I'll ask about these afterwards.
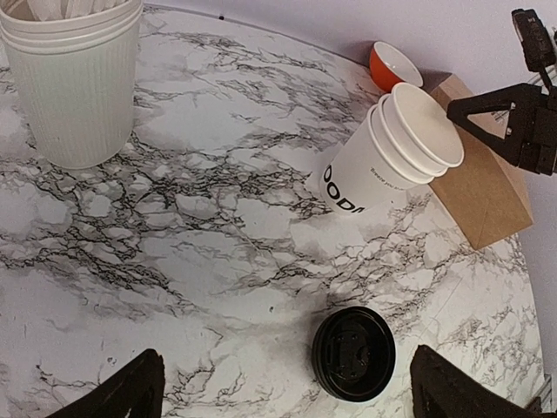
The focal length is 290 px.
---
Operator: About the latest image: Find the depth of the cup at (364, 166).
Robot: 0.255 meters
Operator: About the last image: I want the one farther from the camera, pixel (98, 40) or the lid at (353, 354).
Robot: the lid at (353, 354)
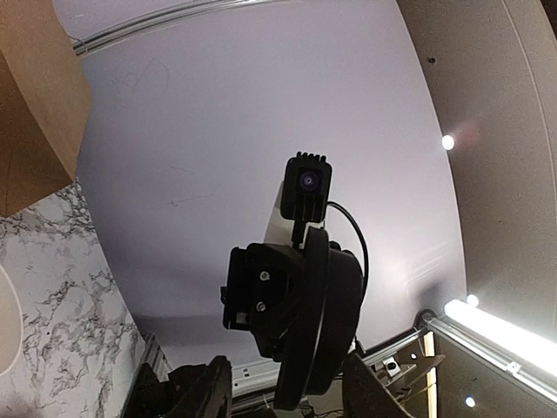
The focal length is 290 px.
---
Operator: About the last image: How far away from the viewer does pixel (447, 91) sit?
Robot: 1.756 meters
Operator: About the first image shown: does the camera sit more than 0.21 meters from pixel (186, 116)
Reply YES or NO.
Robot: YES
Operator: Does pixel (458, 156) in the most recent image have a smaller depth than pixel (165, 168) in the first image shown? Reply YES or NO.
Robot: NO
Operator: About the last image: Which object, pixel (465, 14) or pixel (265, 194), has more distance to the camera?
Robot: pixel (465, 14)
